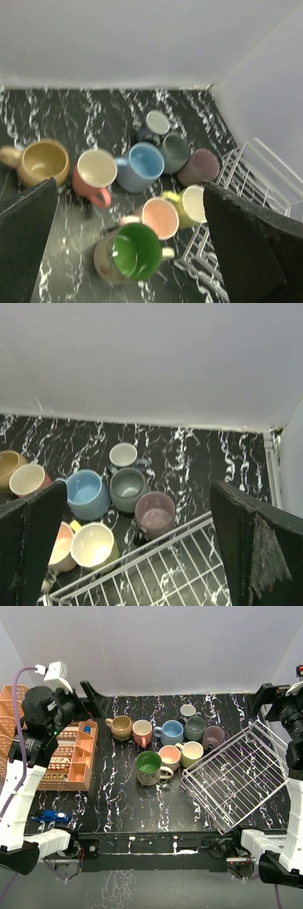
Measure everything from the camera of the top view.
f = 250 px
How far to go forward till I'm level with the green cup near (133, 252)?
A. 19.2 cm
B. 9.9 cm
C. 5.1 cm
B
